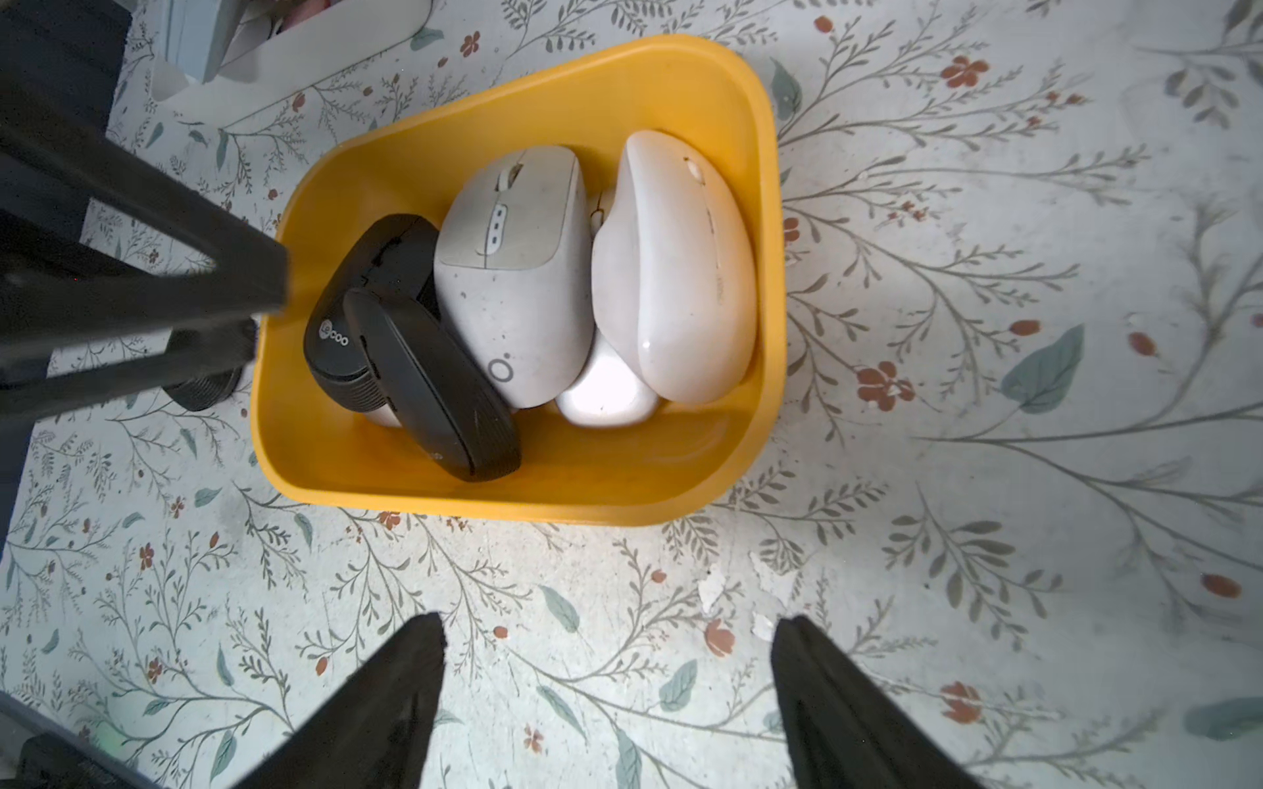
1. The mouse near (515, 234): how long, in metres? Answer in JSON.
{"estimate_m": 0.106}
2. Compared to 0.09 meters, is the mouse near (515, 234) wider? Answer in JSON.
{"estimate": false}
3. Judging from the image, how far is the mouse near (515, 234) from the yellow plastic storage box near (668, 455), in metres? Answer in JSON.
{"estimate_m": 0.110}
